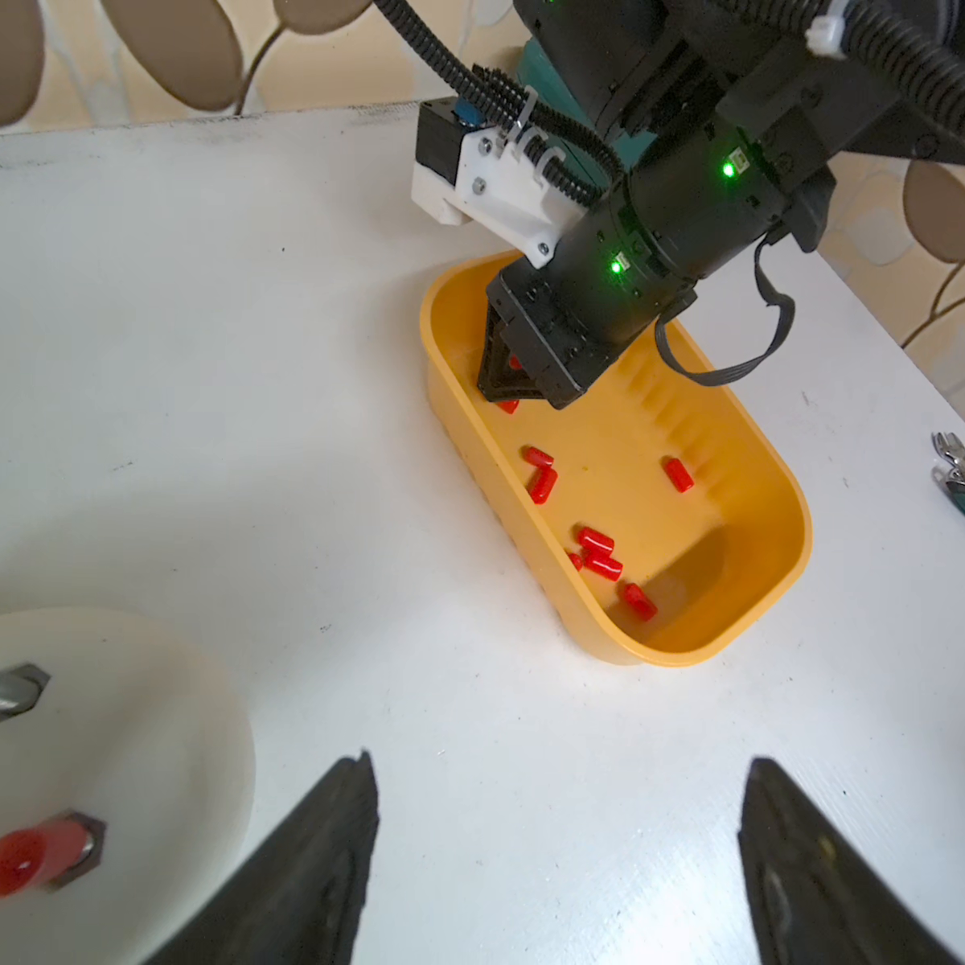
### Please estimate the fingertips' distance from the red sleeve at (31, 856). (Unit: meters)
0.116 meters.

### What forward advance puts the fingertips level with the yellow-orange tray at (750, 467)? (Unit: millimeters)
248 millimeters in the pointing direction.

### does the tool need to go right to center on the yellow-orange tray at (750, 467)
yes

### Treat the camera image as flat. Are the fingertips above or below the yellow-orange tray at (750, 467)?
In the camera image, the fingertips are below the yellow-orange tray at (750, 467).

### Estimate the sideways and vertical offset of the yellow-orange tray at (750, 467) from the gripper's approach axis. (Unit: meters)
The gripper should go 0.122 meters right and 0.060 meters down.

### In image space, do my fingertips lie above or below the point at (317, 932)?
The fingertips appear above the point at (317, 932) in the shot.

